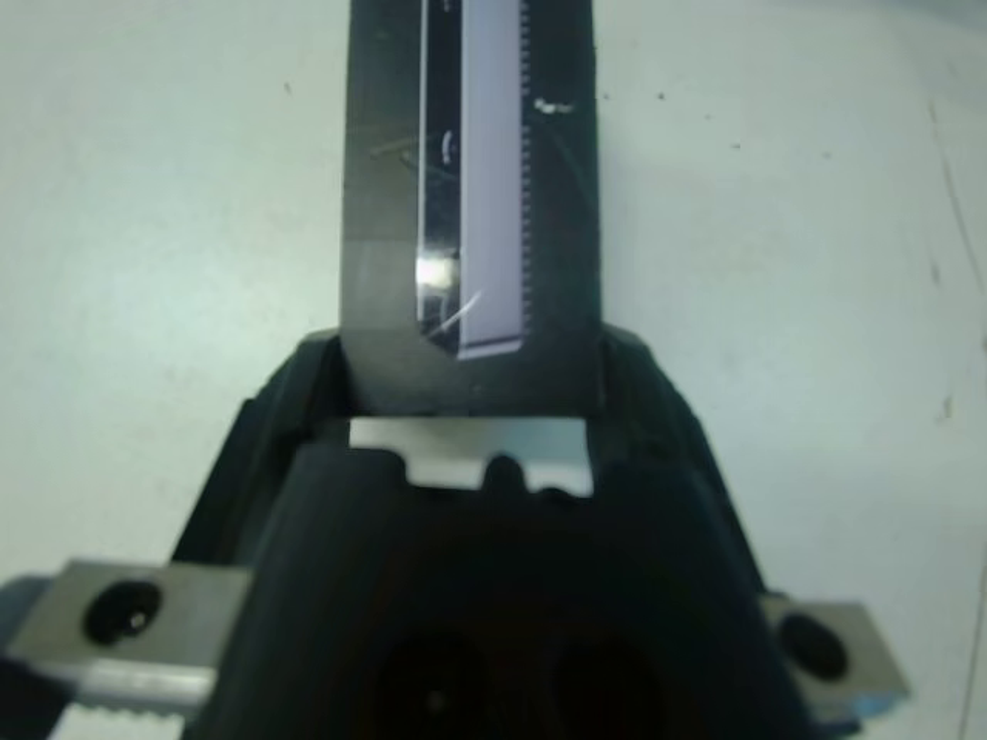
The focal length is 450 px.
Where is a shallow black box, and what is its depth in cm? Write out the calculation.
Location: (471, 309)
Endpoints: (344, 208), (597, 208)
Apparent span = 597 - 344 = 253 px
True span: about 5.6 cm
Depth = focal length * true span / apparent span = 450 * 5.6 / 253 = 10.0 cm
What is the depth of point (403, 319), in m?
0.10
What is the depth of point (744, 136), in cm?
16.0
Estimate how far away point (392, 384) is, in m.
0.10
